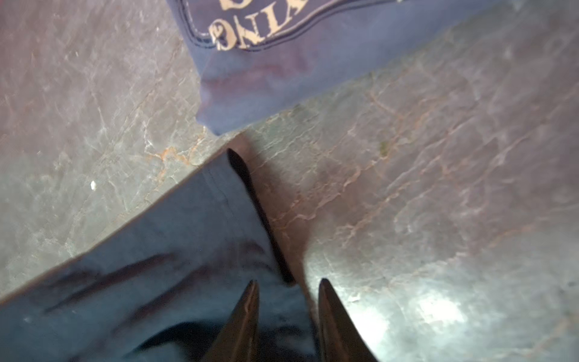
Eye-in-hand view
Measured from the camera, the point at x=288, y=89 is 10 cm away.
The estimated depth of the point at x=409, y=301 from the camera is 11 cm.
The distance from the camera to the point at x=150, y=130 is 17 cm.
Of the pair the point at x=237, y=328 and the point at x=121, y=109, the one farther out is the point at x=121, y=109.
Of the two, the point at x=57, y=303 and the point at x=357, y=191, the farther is the point at x=57, y=303.
